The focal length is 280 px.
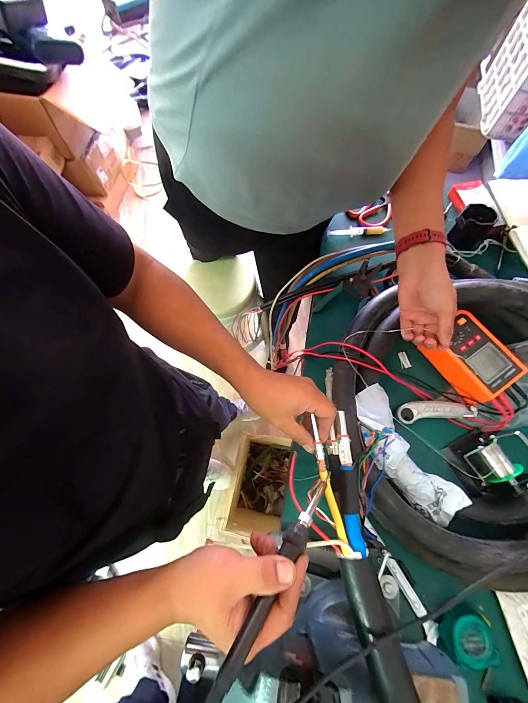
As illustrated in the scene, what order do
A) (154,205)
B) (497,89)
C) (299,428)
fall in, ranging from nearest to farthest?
(299,428) < (497,89) < (154,205)

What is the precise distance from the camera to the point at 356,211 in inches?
27.24

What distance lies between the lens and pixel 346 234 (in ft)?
2.268

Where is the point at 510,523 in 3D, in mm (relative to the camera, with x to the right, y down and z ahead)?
(390, 272, 442)

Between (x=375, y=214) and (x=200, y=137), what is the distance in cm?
50.0

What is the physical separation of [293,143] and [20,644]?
1.886 ft

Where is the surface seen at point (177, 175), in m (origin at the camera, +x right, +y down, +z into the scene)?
(-0.149, -0.304, 0.482)

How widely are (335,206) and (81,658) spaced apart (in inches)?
25.15

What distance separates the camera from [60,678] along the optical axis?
221 millimetres

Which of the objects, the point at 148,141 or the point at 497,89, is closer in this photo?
the point at 497,89

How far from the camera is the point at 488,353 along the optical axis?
0.526 metres

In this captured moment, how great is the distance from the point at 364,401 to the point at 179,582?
356 millimetres

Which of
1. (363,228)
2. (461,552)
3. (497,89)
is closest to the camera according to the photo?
(461,552)

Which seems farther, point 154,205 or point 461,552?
point 154,205

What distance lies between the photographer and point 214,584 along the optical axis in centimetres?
23.6

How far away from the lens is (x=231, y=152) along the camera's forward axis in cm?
40.8

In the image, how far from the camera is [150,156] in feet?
7.494

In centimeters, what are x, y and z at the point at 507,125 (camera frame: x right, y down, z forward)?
(85.2, -79.1, 97.6)

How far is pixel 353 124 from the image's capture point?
0.317 metres

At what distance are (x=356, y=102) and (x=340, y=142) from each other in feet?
0.179

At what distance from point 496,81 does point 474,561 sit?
1.525 m

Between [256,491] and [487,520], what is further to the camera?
[256,491]

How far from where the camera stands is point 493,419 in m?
0.524
